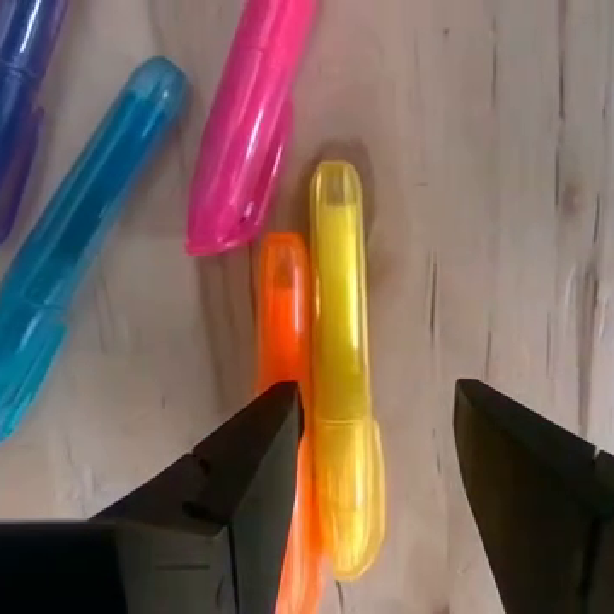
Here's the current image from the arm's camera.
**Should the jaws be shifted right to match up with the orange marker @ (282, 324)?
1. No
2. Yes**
1

